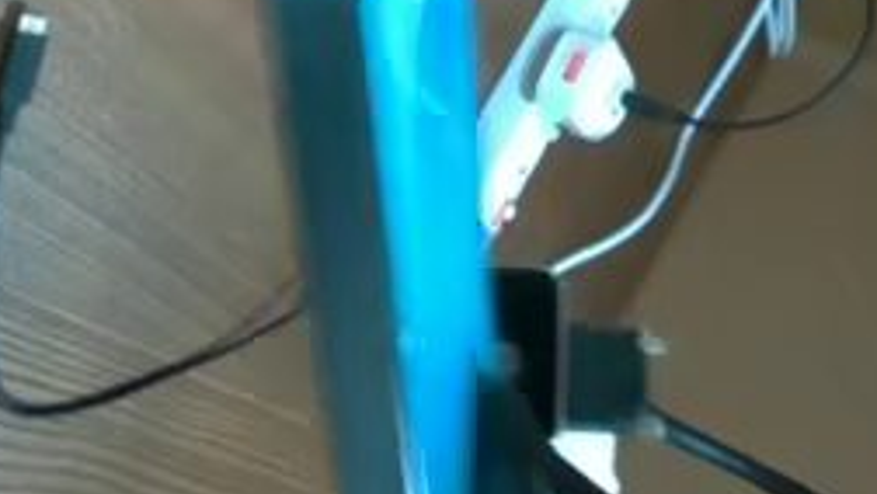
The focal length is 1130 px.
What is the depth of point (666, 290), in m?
0.975
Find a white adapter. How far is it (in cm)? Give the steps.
Pixel: (548, 102)
Endpoints: (508, 62), (617, 124)
Span in pixels = √((617 - 508)² + (124 - 62)²) = 125 px
Real span ≈ 6.8 cm
Distance = focal length × real span / span in pixels = 1130 × 6.8 / 125 = 61.5 cm
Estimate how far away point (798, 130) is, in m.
0.994
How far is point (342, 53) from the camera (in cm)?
8.0
